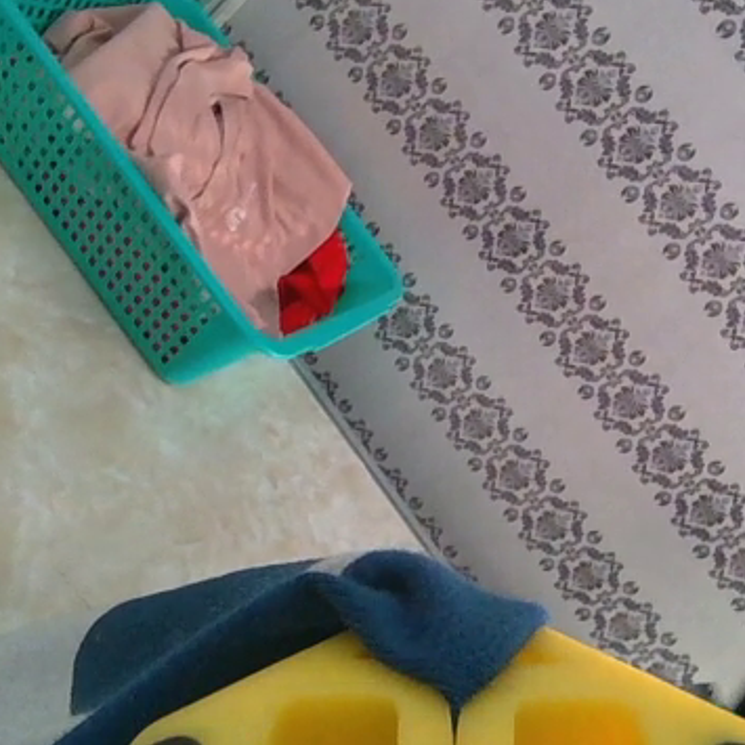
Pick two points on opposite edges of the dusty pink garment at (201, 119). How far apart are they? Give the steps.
True span: about 24.5 cm
Endpoints: (118, 8), (306, 259)
Apparent span = sqrt((306 - 118)^2 + (259 - 8)^2) = 314 px
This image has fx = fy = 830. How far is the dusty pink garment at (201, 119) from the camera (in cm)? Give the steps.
Depth = focal length * true span / apparent span = 830 * 24.5 / 314 = 64.8 cm
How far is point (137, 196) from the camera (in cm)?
51.1
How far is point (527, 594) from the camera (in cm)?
80.8
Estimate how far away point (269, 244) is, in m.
0.71
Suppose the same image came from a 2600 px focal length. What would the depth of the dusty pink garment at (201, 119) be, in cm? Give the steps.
Depth = focal length * true span / apparent span = 2600 * 24.5 / 314 = 202.9 cm
